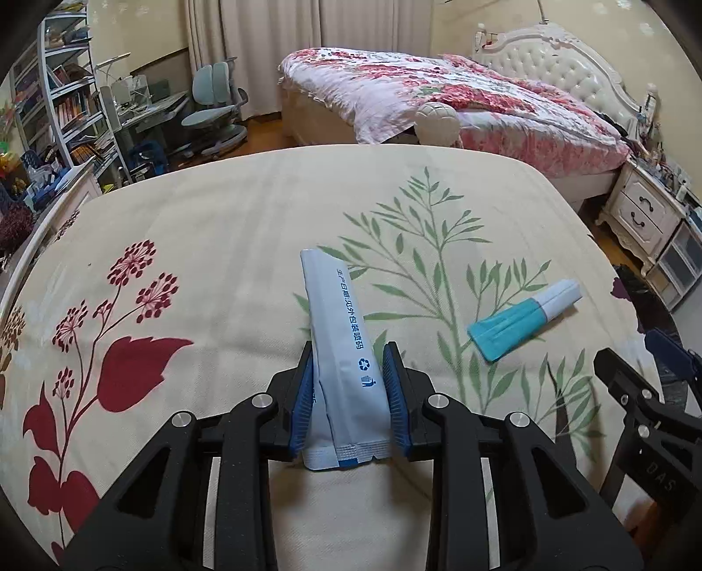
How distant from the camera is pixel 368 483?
3.50 inches

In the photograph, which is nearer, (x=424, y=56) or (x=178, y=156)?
(x=178, y=156)

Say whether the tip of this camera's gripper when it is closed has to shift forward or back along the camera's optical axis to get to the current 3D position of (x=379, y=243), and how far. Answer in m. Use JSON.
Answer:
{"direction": "forward", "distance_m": 0.046}

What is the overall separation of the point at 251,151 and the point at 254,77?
0.955 meters

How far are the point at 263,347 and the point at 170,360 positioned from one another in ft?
0.191

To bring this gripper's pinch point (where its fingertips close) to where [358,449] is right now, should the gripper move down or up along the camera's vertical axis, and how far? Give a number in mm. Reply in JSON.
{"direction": "down", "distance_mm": 30}

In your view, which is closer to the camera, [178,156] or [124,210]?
[124,210]

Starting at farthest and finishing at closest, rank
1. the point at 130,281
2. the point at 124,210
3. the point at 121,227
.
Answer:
the point at 124,210, the point at 121,227, the point at 130,281

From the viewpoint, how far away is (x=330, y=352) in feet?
0.330

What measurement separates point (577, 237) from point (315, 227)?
242mm

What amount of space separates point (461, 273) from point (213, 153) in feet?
7.305

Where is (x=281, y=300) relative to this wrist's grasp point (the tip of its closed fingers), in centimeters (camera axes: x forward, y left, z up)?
(1.8, 4.0, 2.5)

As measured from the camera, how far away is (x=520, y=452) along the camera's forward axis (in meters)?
0.049

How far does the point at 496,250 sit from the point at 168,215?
0.288 m

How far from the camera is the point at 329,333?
104 mm

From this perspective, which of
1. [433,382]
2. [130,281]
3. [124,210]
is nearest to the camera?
[433,382]

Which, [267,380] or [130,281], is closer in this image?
[267,380]

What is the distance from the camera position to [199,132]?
6.377 ft

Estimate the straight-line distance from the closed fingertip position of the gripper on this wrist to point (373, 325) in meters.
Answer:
0.019

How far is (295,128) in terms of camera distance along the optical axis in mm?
1669

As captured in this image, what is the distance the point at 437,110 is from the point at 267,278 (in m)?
0.457

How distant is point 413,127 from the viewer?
46.6cm

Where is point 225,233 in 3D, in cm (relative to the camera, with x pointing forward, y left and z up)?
(18.8, 9.6, 3.8)

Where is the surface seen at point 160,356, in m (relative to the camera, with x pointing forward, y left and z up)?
(0.124, 0.111, -0.042)

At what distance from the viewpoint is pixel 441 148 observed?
0.283 meters

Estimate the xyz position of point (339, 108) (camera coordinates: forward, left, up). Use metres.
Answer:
(0.620, 0.033, 0.471)

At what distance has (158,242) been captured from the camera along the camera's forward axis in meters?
0.189
